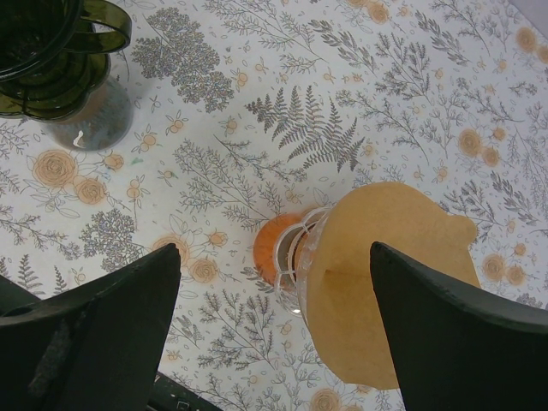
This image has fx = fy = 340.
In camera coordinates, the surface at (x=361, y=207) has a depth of 18.3 cm.
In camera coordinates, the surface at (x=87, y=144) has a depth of 34.7 cm.
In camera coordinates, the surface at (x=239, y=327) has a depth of 38.4 cm.
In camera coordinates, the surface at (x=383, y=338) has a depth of 20.3 cm.
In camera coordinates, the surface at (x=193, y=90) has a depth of 38.5 cm.
